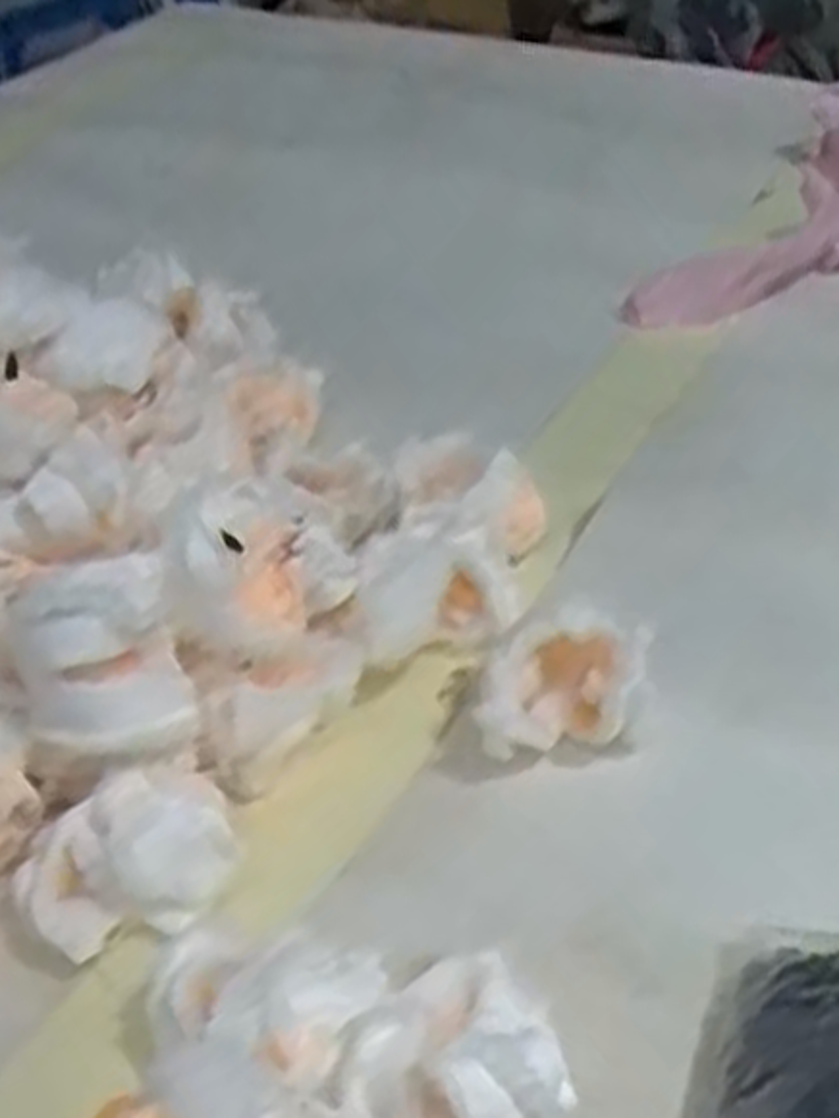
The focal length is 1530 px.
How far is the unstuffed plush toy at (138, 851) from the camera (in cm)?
43.4
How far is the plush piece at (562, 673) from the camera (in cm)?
49.8
